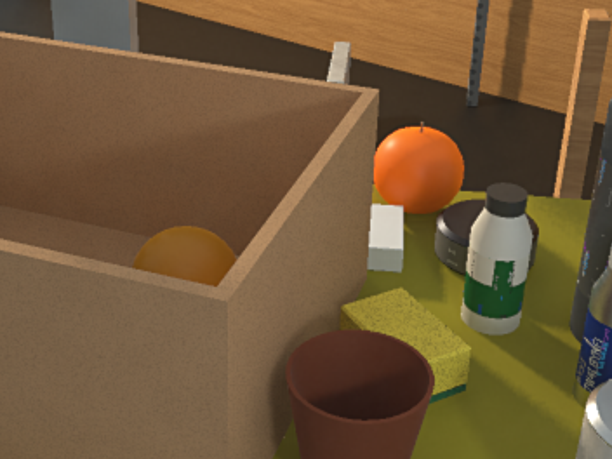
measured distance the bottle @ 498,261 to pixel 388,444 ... 21.4 centimeters
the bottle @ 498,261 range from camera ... 76.9 centimeters
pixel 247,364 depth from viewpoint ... 58.6 centimeters
